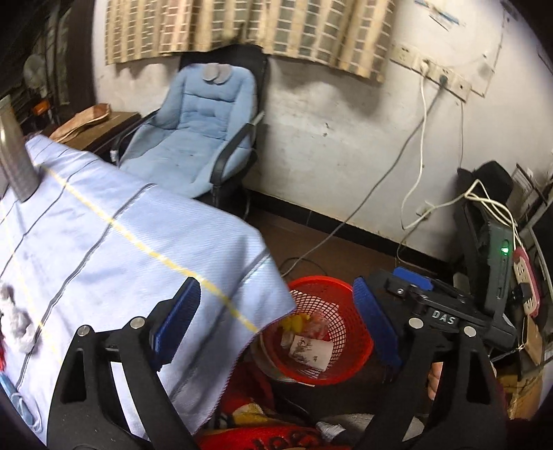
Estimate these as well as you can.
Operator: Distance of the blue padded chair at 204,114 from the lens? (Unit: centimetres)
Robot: about 80.0 centimetres
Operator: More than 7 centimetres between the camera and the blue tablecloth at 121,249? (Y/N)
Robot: Y
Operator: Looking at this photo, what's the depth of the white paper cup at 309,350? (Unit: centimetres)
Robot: about 36.4 centimetres
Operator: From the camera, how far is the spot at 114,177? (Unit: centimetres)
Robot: about 22.1 centimetres
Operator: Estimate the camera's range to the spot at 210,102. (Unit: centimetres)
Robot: about 75.5 centimetres
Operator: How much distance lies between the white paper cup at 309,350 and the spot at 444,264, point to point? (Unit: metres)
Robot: about 1.227 metres
